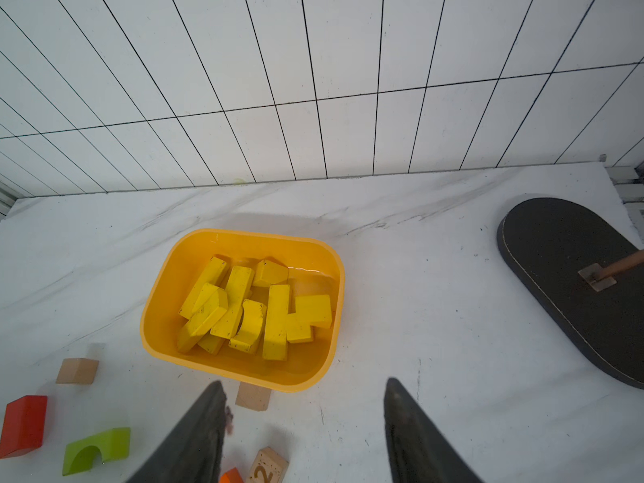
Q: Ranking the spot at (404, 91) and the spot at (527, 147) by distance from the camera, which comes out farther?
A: It's the spot at (527, 147).
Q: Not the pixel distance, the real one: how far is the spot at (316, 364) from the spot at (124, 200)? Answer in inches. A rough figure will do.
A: About 19 inches, straight-line.
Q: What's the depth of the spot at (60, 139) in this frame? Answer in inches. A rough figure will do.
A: Roughly 17 inches.
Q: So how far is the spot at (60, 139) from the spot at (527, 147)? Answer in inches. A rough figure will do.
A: Somewhere around 29 inches.
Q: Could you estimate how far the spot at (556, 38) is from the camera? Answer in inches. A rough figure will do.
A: Approximately 12 inches.
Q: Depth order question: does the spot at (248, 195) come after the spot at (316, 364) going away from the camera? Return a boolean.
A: True
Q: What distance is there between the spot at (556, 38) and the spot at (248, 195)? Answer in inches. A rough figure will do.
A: About 17 inches apart.
